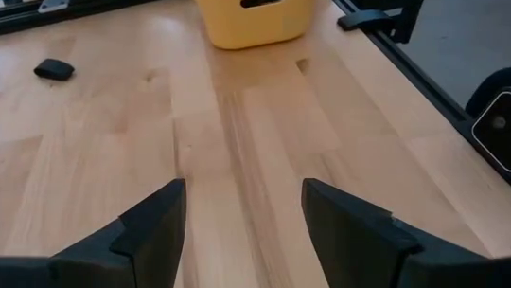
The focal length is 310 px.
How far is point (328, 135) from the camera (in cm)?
26.2
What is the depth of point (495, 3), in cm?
173.6
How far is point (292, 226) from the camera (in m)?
0.212
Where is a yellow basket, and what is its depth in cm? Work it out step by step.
Position in the image: (242, 27)
Edge pixels: (200, 9), (313, 9)
Size in the image = 313 - 200 = 113 px
True size ~ 12.6 cm
Depth = focal length * true size / size in the image = 310 * 12.6 / 113 = 34.6 cm
